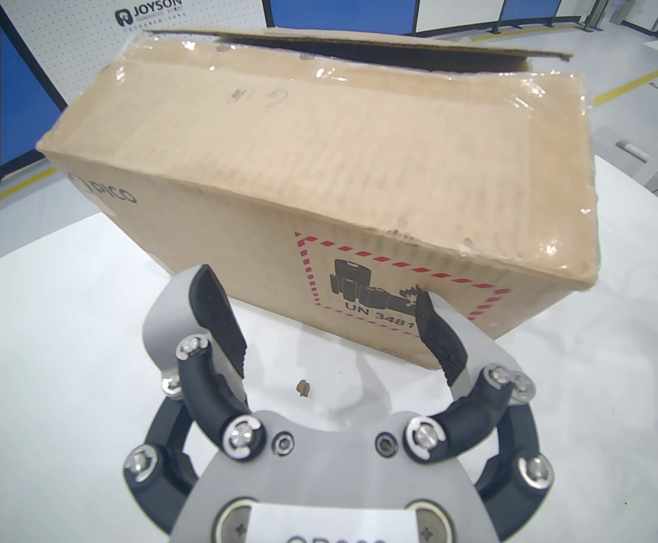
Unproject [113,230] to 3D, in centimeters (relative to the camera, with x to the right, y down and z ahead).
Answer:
(-31.0, -5.8, 32.6)

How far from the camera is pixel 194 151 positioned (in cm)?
11.4

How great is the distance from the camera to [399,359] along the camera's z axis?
0.224 m

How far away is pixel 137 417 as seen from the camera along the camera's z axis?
20.7cm

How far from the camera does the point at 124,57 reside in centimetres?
16.5

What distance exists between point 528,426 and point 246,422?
0.081 metres

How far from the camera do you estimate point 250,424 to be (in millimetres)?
60

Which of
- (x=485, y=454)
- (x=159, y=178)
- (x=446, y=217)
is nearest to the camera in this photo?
(x=446, y=217)

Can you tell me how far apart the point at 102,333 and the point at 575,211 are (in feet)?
1.263

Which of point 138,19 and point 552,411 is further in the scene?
point 138,19

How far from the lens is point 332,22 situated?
1.920m

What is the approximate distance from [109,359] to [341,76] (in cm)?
31.9

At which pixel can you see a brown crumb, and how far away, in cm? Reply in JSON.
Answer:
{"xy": [303, 388], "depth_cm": 20.9}

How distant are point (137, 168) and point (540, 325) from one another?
354 mm

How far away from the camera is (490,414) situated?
0.066 metres

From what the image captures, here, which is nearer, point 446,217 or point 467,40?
point 446,217

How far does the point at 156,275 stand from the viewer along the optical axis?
285mm

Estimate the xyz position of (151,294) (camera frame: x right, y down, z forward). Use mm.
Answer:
(-210, 25, 271)
